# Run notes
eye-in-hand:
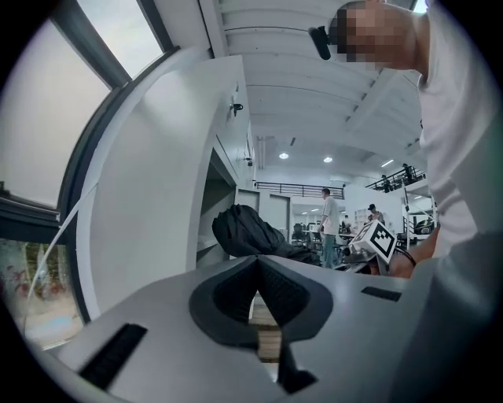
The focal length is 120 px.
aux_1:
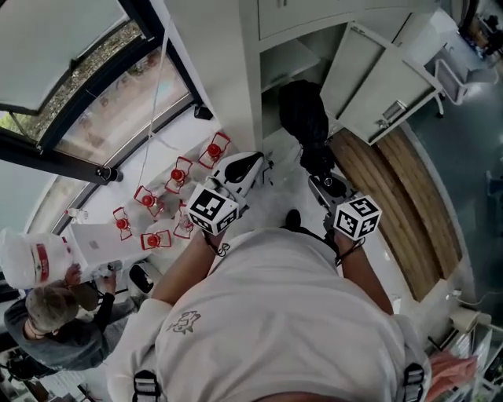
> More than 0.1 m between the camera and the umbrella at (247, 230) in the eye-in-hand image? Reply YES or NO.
YES.
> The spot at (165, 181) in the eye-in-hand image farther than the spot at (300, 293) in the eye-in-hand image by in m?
0.120
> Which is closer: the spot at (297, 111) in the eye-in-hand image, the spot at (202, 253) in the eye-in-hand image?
spot at (202, 253) in the eye-in-hand image
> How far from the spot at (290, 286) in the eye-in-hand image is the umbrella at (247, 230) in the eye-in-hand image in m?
0.176
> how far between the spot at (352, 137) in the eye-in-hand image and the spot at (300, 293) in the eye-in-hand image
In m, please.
2.621
